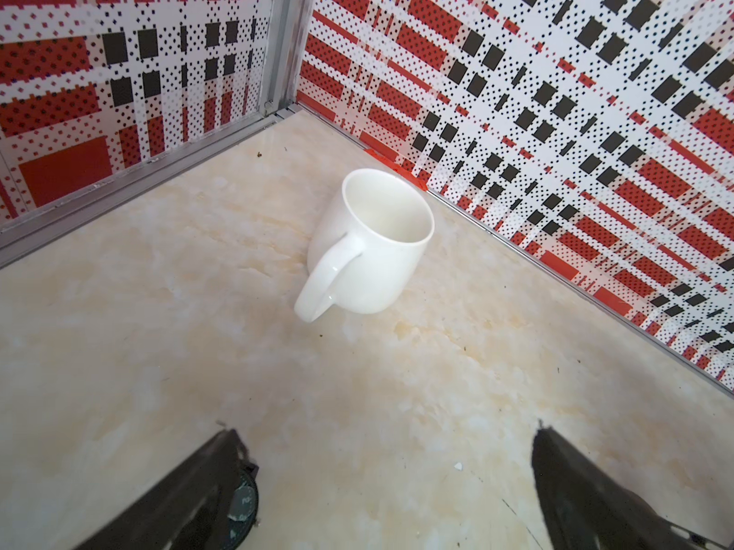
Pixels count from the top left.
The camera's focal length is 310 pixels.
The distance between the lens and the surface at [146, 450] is one hundred seventy-five millimetres.
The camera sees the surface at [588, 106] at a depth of three hundred seventy-four millimetres.
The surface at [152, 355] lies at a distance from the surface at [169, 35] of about two hundred seventy-six millimetres.
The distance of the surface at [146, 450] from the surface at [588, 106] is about five hundred thirty-three millimetres.
